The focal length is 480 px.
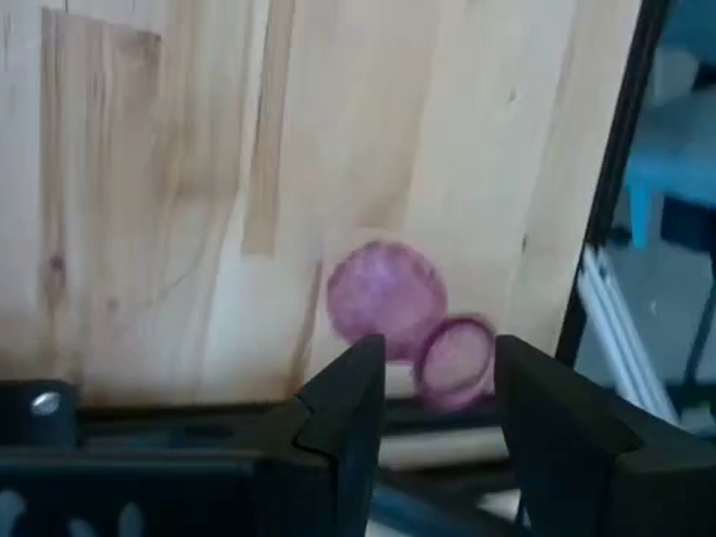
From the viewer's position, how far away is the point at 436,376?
0.192 meters

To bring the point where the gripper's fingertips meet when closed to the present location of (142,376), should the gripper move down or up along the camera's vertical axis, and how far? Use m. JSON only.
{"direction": "down", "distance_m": 0.034}

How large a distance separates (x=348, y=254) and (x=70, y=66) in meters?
0.149

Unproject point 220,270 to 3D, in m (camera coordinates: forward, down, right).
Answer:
(0.251, 0.001, -0.069)

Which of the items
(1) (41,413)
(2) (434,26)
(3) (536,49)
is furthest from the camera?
(3) (536,49)

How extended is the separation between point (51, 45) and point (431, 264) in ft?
0.679

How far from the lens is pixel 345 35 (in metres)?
0.241

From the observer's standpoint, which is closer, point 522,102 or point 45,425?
point 45,425

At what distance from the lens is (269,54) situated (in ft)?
0.762

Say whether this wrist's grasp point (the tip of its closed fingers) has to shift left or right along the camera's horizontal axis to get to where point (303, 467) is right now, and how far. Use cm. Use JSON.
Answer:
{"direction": "left", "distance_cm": 2.5}

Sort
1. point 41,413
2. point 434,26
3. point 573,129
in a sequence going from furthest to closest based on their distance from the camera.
1. point 573,129
2. point 434,26
3. point 41,413

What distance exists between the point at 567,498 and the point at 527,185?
10.07 inches

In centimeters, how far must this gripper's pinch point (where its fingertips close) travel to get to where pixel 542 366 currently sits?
2.7

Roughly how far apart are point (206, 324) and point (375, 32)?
0.172 meters

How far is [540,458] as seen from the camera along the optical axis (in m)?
0.078

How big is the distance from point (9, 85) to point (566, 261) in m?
0.314

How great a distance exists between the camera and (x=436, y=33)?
0.254m

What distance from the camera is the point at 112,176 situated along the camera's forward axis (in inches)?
8.88

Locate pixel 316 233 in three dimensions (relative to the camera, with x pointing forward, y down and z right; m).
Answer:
(0.262, -0.019, -0.021)

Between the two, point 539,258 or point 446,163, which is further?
point 539,258

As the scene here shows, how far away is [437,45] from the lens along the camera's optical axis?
25.6 cm

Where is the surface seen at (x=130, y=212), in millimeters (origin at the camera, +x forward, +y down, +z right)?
(232, -26, -104)

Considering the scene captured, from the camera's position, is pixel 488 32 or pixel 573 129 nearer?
pixel 488 32

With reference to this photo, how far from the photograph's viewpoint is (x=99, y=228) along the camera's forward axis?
0.229 metres

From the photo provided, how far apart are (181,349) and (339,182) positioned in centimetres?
11.8

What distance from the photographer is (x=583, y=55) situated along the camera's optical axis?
0.287 meters

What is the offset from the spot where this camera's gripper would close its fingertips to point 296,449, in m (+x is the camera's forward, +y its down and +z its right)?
(-0.049, 0.002, -0.028)
